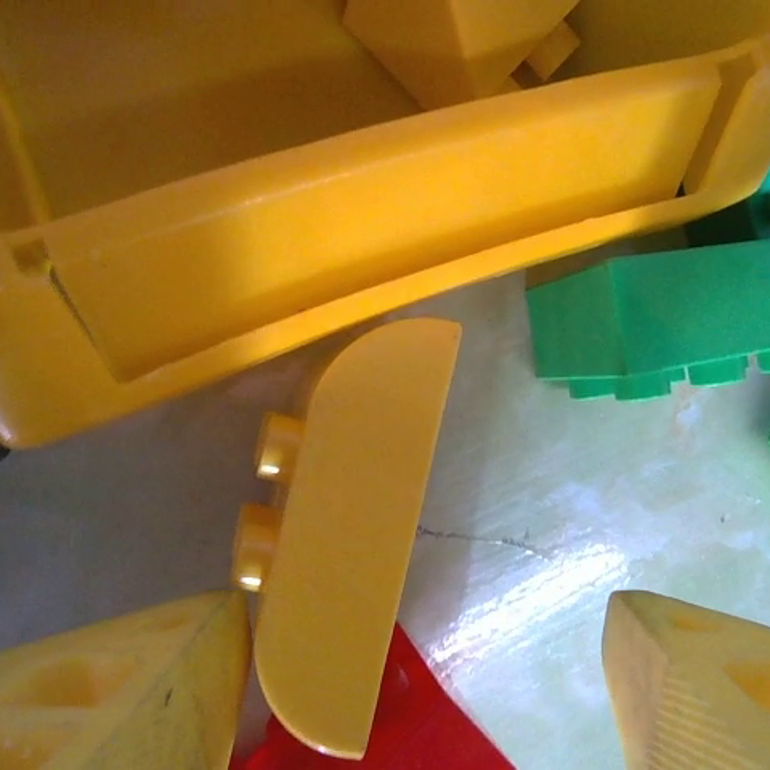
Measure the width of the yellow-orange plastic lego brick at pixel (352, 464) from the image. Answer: 1.0 inches.
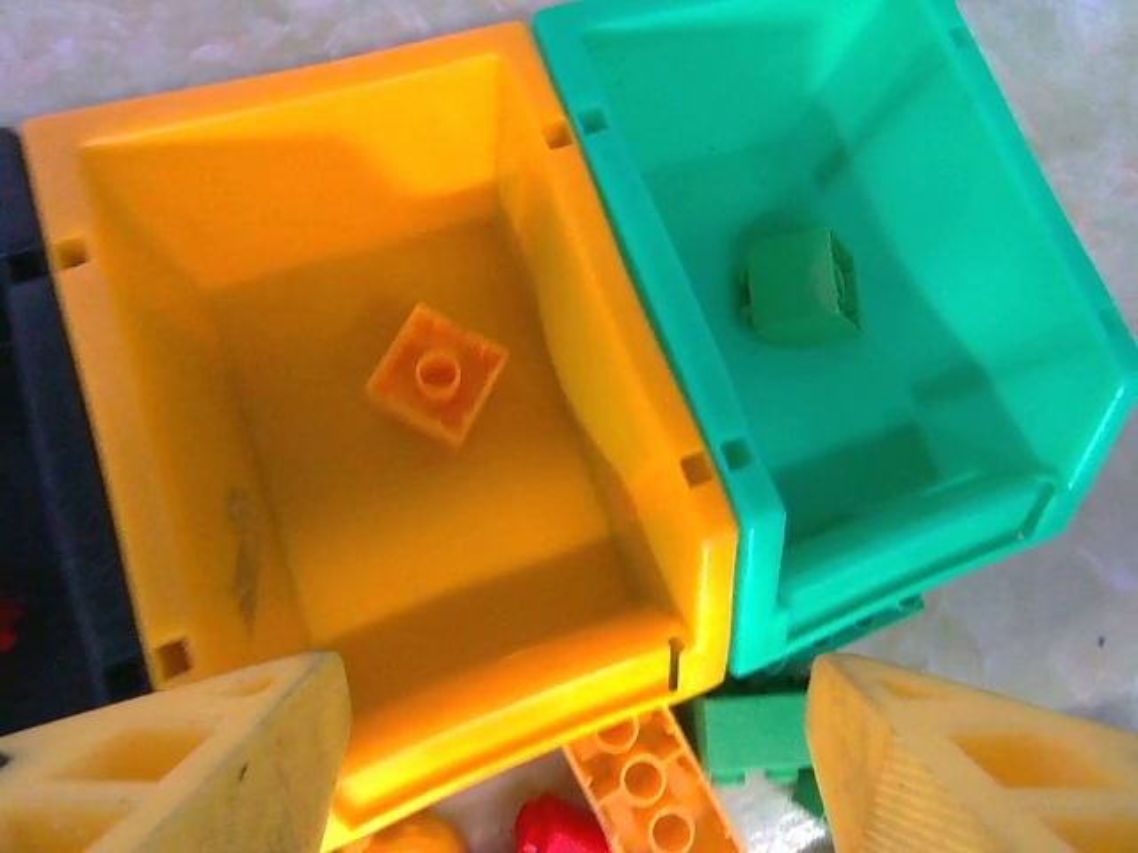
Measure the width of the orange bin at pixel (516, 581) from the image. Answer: 4.8 inches.
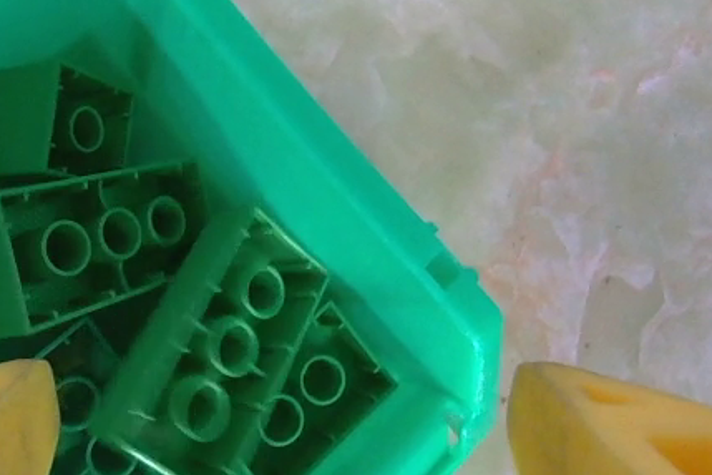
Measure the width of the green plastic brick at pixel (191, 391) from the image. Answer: 1.4 inches.
